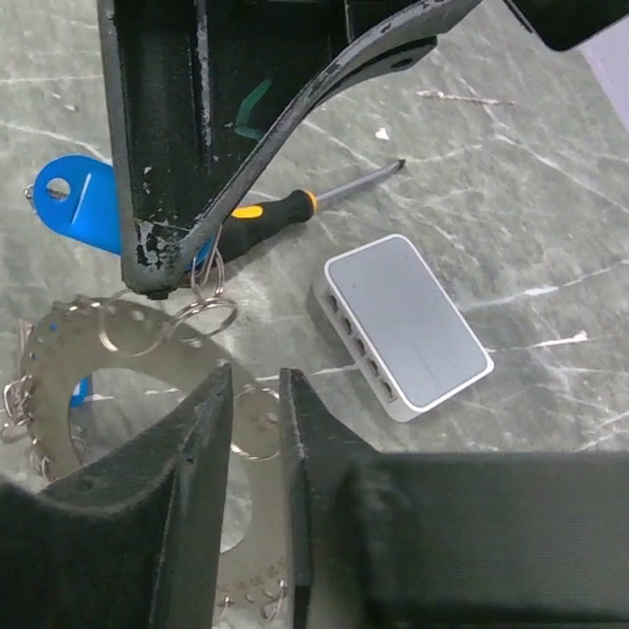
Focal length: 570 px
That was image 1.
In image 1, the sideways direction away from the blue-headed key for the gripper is right.
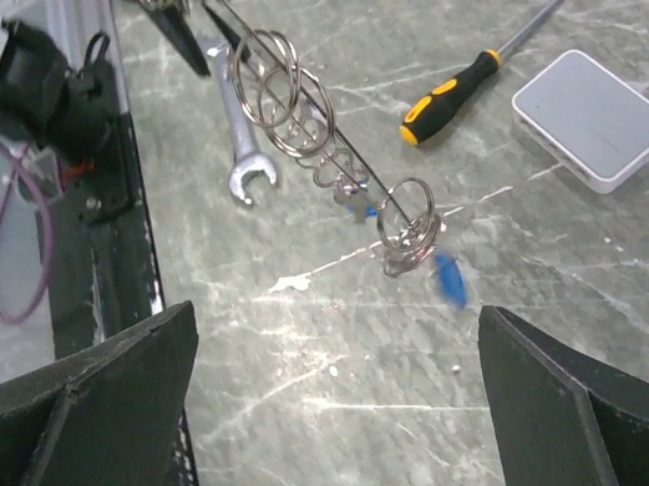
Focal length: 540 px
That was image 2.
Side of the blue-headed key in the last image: right.
